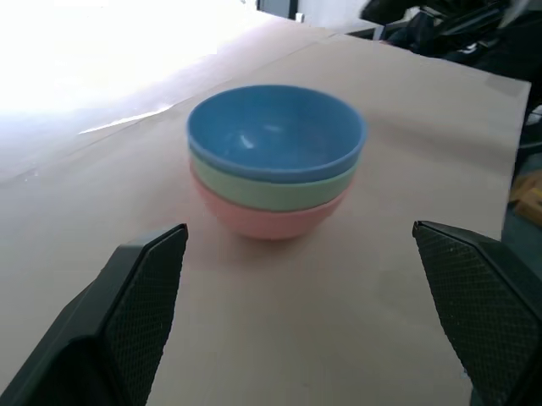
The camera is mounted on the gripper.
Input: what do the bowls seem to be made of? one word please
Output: plastic
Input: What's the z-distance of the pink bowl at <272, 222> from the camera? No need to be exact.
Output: 219 millimetres
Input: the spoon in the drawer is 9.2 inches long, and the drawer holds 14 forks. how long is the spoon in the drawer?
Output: the spoon in the drawer is 9.2 inches long.
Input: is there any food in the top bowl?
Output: no, the top bowl is empty.
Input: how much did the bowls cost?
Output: i can't tell what the bowls cost from a photo.
